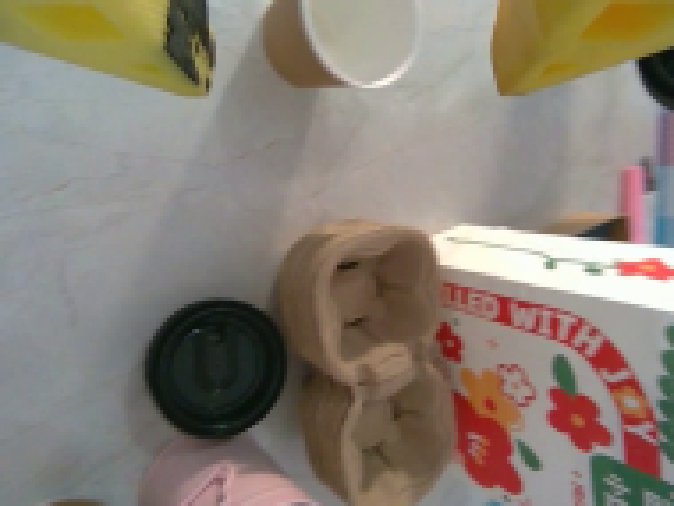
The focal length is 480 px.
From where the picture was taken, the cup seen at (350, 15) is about 34.4 cm away.
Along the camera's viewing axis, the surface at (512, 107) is 51.0 cm out.
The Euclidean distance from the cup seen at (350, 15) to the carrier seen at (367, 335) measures 23.6 cm.
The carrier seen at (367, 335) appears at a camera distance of 35.5 cm.
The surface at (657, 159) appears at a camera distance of 78.0 cm.
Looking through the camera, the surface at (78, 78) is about 28.9 cm away.
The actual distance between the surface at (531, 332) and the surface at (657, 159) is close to 66.7 cm.
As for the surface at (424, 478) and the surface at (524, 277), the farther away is the surface at (424, 478).
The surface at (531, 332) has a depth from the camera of 30.9 cm.
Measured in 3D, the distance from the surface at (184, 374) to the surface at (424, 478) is 20.3 cm.
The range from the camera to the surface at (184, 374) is 32.2 cm.
